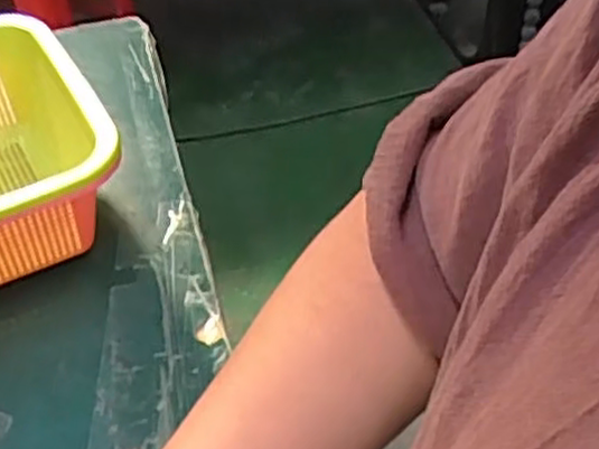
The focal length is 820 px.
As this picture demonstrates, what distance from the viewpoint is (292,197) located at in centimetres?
153.1

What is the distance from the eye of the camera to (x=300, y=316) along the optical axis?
1.138ft

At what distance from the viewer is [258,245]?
158.5 cm

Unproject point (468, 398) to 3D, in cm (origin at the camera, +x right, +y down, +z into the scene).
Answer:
(4.7, 4.9, 23.4)

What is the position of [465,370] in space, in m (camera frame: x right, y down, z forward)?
(0.047, 0.042, 0.238)

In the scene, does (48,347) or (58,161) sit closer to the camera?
(48,347)

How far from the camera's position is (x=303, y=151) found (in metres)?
1.456

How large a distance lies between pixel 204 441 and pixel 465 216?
0.426 ft

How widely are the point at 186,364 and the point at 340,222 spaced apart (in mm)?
110

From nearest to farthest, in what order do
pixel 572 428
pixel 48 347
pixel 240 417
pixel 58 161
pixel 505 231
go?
1. pixel 572 428
2. pixel 505 231
3. pixel 240 417
4. pixel 48 347
5. pixel 58 161

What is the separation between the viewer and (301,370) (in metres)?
0.333

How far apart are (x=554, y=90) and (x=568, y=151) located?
0.035 m

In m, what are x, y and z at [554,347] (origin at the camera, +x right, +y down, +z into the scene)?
(0.063, 0.031, 0.208)

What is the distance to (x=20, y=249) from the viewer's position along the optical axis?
43.4cm

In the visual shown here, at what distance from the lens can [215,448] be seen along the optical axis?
308 millimetres

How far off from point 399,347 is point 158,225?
19.8 centimetres

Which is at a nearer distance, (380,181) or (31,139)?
(380,181)

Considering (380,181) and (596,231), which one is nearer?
(596,231)

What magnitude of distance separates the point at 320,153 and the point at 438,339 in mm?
1144

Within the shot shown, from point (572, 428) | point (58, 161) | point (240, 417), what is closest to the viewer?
point (572, 428)

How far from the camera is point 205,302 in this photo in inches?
17.27

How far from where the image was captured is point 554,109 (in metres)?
0.245
